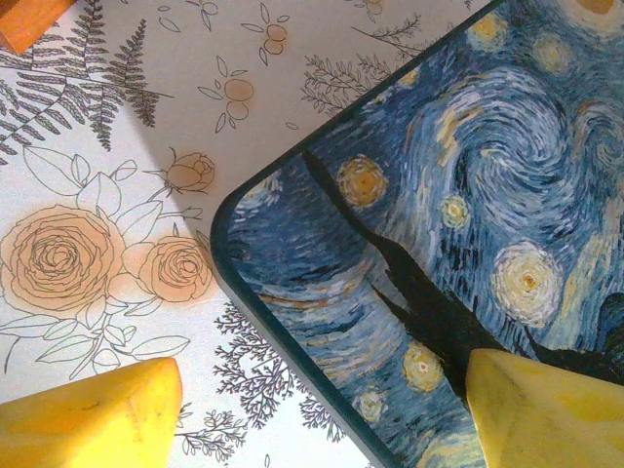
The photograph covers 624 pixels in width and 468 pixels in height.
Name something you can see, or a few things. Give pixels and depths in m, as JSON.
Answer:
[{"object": "blue swirl-painted tin", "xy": [438, 195], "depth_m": 0.100}, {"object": "floral bench", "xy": [97, 146], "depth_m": 0.149}]

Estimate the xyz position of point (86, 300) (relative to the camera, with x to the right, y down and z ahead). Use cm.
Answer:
(-8.4, 2.4, 13.9)

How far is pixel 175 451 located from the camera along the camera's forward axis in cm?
13.8

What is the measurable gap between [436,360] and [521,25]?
10.7 centimetres

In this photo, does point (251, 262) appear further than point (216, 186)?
No

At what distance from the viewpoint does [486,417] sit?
3.30 inches

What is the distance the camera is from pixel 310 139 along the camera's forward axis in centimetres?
9.6

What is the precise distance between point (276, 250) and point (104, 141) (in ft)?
0.349

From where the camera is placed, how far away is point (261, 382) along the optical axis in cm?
15.1

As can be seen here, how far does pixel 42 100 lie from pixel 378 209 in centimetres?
14.1

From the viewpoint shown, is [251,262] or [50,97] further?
[50,97]

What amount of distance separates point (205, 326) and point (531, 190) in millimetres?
123

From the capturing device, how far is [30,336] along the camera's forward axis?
0.132 meters

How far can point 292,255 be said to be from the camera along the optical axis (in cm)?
8.8

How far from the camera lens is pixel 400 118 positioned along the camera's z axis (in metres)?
0.102

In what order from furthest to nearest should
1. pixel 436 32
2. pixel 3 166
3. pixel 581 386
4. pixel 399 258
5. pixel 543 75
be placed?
pixel 436 32, pixel 3 166, pixel 543 75, pixel 399 258, pixel 581 386

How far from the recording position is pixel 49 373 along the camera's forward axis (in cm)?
13.1

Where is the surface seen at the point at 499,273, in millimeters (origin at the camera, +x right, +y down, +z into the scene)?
(49, 10, 101)
